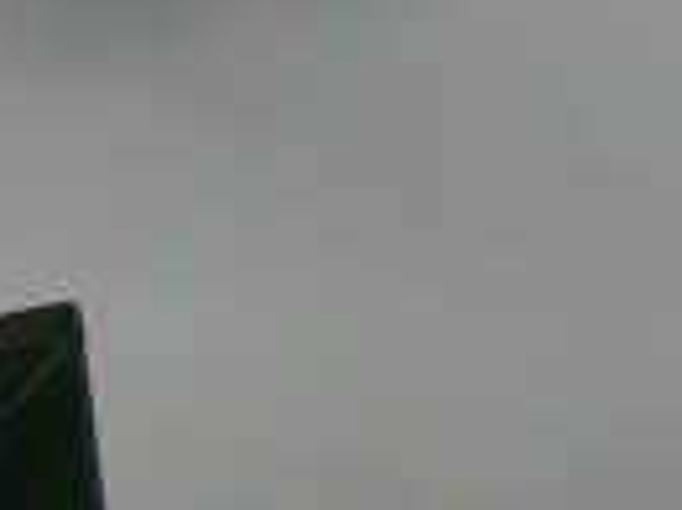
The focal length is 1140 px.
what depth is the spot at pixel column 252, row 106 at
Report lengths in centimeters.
~23.2 centimetres.
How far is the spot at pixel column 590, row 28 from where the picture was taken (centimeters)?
~22.6 centimetres.
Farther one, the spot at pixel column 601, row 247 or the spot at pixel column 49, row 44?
The spot at pixel column 49, row 44.
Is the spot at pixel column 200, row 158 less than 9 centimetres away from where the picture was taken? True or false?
False.
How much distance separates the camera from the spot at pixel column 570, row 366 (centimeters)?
~17.7 centimetres.
